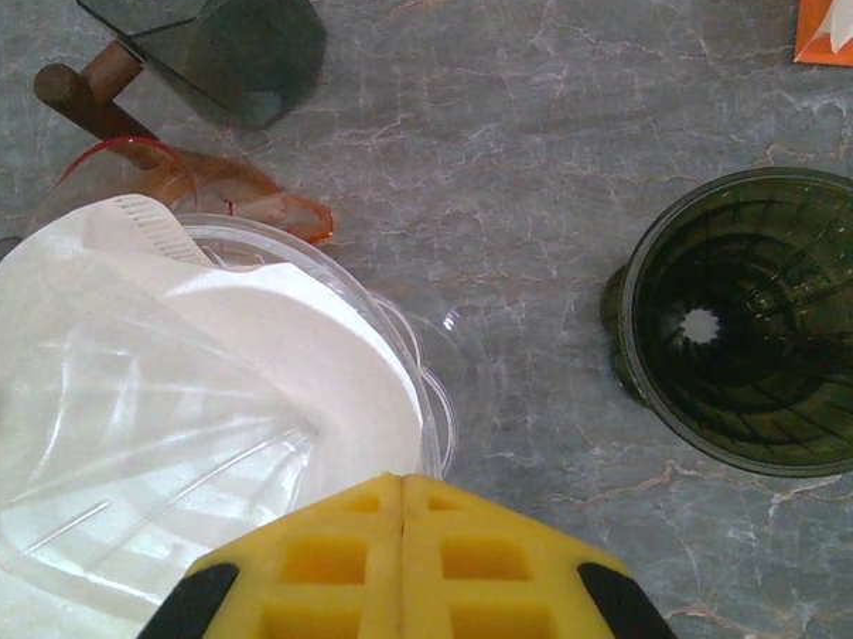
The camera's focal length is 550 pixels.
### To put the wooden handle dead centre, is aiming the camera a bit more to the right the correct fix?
no

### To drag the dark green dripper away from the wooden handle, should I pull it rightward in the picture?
yes

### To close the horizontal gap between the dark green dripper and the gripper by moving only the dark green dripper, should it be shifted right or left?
left

